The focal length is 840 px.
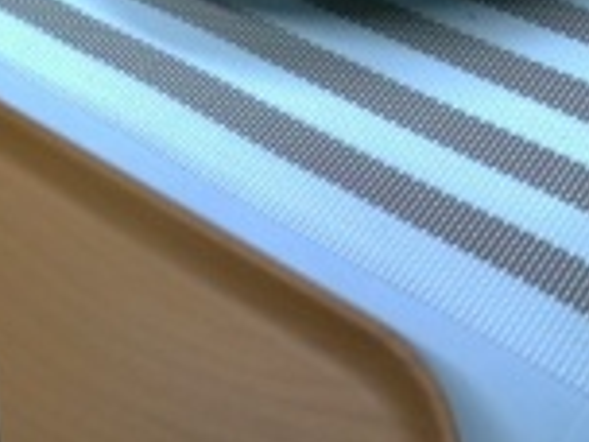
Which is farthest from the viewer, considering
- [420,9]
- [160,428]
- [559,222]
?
[420,9]

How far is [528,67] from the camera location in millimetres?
205

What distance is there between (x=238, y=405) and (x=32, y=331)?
48 mm

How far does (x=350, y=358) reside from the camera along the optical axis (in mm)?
157

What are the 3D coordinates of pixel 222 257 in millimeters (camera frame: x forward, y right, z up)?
(169, -14, -8)

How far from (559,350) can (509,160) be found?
0.157 feet

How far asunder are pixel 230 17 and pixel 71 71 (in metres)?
0.04

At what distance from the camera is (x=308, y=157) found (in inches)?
7.77

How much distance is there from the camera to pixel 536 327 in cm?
16.5

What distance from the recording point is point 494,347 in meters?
0.16

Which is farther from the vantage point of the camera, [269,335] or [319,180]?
[319,180]

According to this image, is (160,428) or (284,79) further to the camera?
(284,79)

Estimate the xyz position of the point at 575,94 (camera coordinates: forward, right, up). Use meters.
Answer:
(0.199, 0.065, 0.029)

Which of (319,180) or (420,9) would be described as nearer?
(319,180)

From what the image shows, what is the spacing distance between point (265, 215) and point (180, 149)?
0.03m

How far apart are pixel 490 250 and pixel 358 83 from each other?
2.24 inches

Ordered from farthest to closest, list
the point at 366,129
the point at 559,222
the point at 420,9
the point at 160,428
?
1. the point at 420,9
2. the point at 366,129
3. the point at 559,222
4. the point at 160,428

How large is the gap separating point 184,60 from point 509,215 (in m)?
0.09

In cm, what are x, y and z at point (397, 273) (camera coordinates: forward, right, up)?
(17.6, 2.2, -1.1)

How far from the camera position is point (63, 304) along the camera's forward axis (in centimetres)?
17.5

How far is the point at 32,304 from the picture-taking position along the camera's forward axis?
0.579 ft

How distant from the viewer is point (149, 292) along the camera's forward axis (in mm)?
174

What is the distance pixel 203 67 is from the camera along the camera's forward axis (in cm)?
21.8
